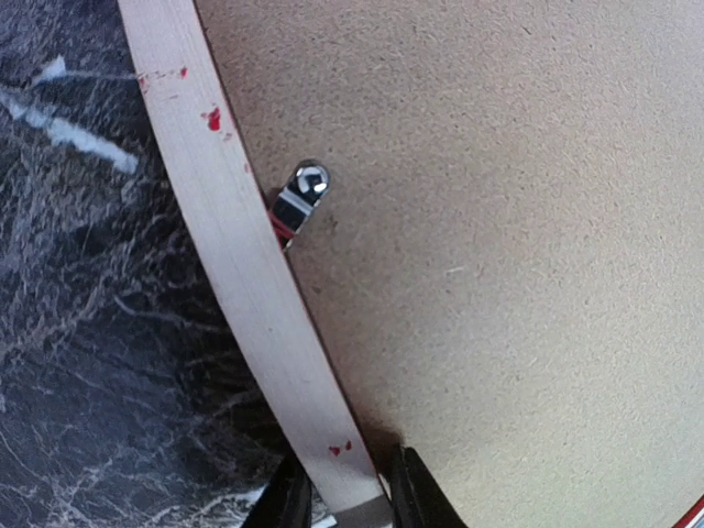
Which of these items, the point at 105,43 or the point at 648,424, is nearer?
the point at 105,43

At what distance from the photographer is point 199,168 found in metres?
0.068

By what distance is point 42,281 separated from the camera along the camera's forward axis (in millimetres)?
81

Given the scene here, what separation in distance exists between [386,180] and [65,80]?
91mm

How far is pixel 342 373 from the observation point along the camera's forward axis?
89 mm

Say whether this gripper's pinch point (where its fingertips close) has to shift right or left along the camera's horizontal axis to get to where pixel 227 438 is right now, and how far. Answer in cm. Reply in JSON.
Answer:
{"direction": "left", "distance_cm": 3.5}

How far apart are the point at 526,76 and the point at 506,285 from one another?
0.185 ft

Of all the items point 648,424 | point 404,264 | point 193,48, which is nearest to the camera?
point 193,48

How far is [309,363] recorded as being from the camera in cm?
7.5

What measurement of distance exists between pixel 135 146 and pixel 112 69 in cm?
2.3

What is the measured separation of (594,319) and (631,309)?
0.019 meters

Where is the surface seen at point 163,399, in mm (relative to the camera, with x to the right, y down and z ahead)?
(-49, 37, 92)

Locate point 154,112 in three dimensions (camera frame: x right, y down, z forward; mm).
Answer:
(-37, -30, 64)

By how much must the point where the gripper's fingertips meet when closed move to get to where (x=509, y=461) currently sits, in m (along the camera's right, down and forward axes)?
(0.050, 0.008, 0.008)

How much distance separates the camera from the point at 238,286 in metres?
0.071

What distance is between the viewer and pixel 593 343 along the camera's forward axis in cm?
9.7

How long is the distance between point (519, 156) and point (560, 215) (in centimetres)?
2.0

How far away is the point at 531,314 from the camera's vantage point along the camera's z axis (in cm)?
9.3

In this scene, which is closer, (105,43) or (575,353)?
(105,43)

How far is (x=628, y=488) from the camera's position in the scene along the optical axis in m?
0.115

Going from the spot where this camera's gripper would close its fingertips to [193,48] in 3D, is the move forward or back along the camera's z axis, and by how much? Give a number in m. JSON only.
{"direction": "back", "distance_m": 0.026}

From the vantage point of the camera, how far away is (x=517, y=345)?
94mm

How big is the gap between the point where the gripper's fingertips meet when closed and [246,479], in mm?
34

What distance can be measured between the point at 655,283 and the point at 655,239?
15 mm

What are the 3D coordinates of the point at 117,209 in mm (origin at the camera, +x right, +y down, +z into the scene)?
(-57, -14, 83)

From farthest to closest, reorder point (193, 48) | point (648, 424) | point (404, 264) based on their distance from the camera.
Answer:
1. point (648, 424)
2. point (404, 264)
3. point (193, 48)

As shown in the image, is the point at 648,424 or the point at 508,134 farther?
the point at 648,424
